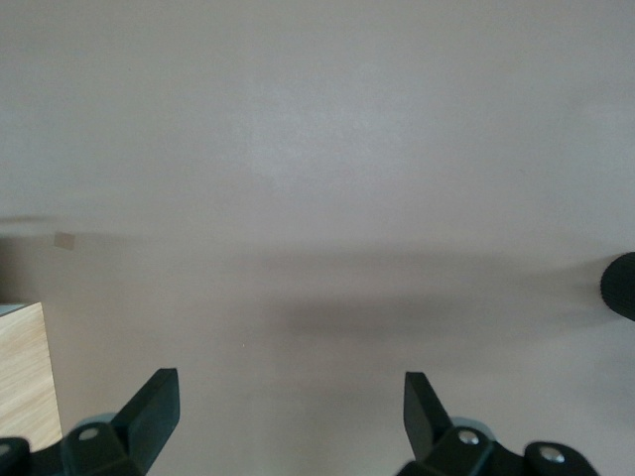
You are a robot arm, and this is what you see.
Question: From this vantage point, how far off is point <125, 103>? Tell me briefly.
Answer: It's 52.4cm away.

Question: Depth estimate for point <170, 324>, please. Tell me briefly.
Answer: The depth is 56.6cm.

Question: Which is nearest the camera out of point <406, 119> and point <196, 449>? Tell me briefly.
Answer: Point <406, 119> is the nearer one.

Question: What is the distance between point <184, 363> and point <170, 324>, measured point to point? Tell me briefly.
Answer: Close to 6.3cm.

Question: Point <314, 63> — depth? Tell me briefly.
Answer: 50.9cm or so.

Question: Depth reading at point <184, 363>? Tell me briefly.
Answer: Approximately 57.5cm.

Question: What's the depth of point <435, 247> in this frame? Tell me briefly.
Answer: It's about 53.8cm away.

